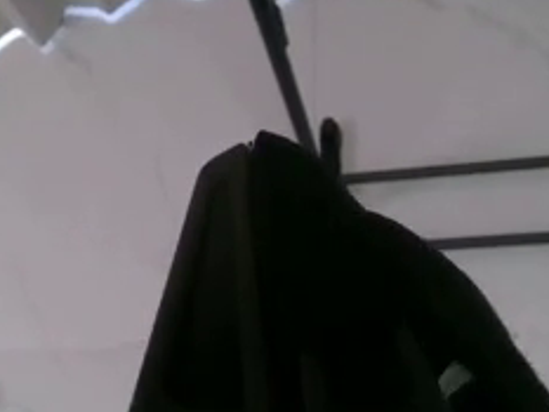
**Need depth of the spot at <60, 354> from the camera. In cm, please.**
I'd estimate 136.0 centimetres.

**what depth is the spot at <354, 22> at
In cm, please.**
The depth is 159.6 centimetres.

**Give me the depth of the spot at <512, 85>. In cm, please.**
Around 145.3 centimetres.

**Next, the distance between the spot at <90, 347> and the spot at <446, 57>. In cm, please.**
86.2 centimetres or so.

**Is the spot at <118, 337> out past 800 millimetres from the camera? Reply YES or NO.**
YES

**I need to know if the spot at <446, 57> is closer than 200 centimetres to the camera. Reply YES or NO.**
YES

